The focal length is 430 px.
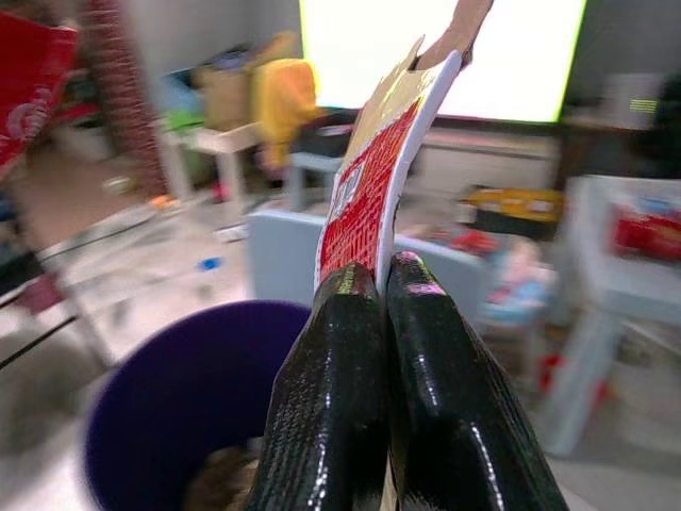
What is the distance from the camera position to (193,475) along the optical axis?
53.1 cm

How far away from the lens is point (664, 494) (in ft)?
2.77

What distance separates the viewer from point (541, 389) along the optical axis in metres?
0.97

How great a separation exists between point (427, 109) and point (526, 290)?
93.2 cm

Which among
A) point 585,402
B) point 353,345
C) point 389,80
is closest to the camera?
point 353,345

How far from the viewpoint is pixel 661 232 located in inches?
30.11

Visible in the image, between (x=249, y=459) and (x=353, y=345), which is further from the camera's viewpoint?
(x=249, y=459)

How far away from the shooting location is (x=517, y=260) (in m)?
1.15

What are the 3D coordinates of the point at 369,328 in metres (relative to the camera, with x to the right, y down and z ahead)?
(0.005, 0.012, 0.066)

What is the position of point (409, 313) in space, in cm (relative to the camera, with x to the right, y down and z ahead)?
(1.2, 1.0, 6.8)

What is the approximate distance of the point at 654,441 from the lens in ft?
3.05

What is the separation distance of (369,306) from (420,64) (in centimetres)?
7.5

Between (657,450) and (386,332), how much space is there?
1.15 m

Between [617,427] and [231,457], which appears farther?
[617,427]

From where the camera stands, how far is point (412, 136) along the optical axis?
9.1 centimetres

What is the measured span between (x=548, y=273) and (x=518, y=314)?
0.17m

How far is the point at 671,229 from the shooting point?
762mm

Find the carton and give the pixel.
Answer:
(378, 171)
